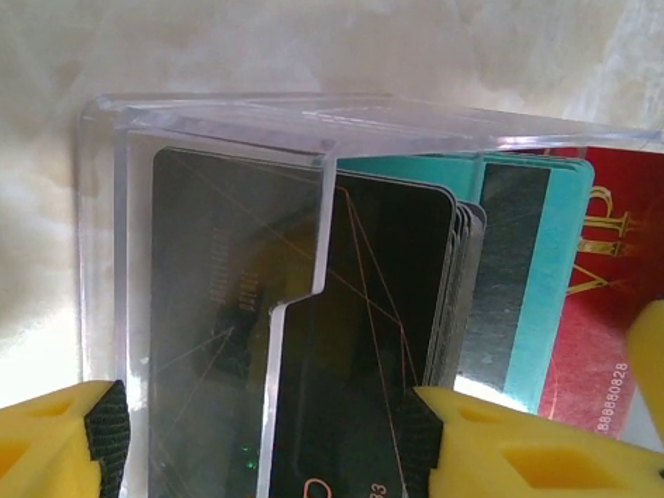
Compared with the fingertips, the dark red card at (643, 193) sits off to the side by 8.5 centimeters right.
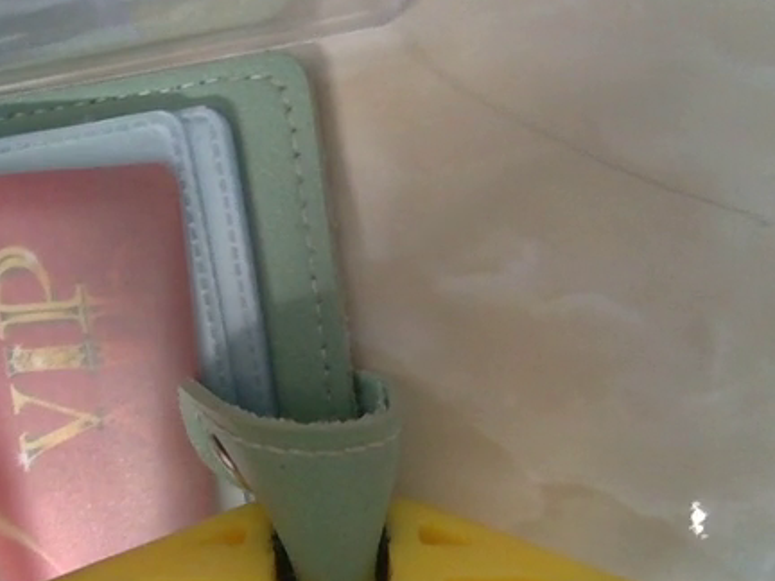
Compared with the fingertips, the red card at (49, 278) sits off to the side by 3.7 centimeters left.
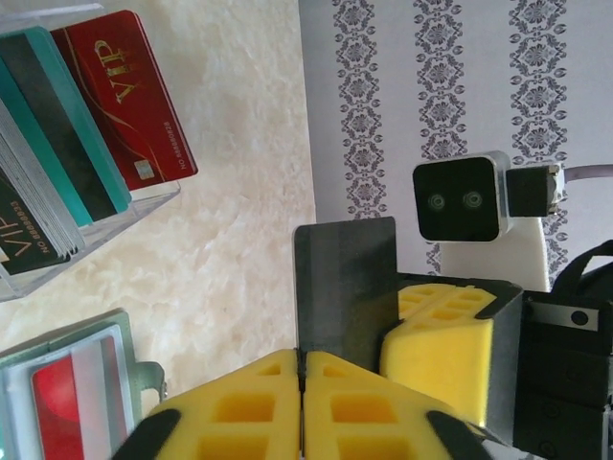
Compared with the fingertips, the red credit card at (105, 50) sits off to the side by 9.8 centimeters left.
